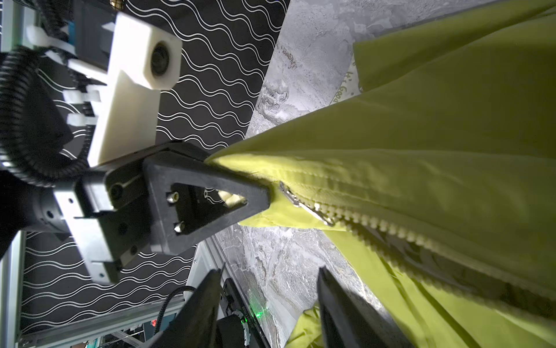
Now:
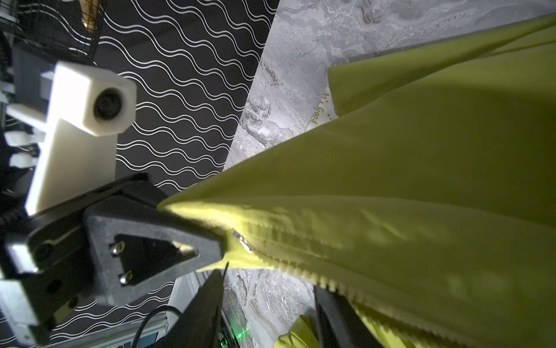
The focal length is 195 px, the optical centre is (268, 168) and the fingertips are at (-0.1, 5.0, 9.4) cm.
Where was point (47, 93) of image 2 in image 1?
[107, 45]
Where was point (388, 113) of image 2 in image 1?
[424, 82]
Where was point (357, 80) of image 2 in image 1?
[385, 54]
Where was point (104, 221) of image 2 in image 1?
[162, 170]
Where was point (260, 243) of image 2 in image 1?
[314, 192]
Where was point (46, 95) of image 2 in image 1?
[106, 47]
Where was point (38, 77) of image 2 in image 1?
[99, 29]
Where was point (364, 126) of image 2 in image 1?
[399, 96]
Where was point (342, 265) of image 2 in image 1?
[402, 212]
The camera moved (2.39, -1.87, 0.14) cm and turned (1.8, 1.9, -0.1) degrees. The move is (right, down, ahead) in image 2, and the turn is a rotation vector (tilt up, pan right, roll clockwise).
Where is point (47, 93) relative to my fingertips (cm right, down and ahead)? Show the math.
In image 1: (107, 45)
Lens distortion: small
Corrected for the turn = (107, 45) rotated by (-1.8, -1.9, 0.1) degrees = (99, 50)
Shift in x = 99 - 47 = 52 px
Pixels from centre = 99 - 268 = -169 px
Depth = (focal length × move right - pixels from centre × move ahead) / shift = (195 × 2.39 - (-169) × 0.14) / 52 = (466.05 - (-23.66)) / 52 = 489.71 / 52 = 9.4 cm
Right of the camera ≈ -10.7 cm
Down from the camera ≈ -3.4 cm
Offset = (right, down, depth) - fingertips = (-10.7, -3.4, 9.4) - (-0.1, 5.0, 9.4) = (-10.6, -8.4, 0.0) cm
Is that point where the fingertips would close? no
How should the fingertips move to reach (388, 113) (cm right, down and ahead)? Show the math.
In image 1: (424, 82)
Lens distortion: small
Corrected for the turn = (424, 82) rotated by (-1.8, -1.9, 0.1) degrees = (412, 92)
Shift in x = 412 - 388 = 24 px
Pixels from centre = 412 - 268 = 144 px
Depth = (focal length × move right - pixels from centre × move ahead) / shift = (195 × 2.39 - 144 × 0.14) / 24 = (466.05 - 20.16) / 24 = 445.89 / 24 = 18.6 cm
Right of the camera ≈ 11.5 cm
Down from the camera ≈ -5.0 cm
Offset = (right, down, depth) - fingertips = (11.5, -5.0, 18.6) - (-0.1, 5.0, 9.4) = (11.6, -10.0, 9.2) cm
Is that point where the fingertips would close? no
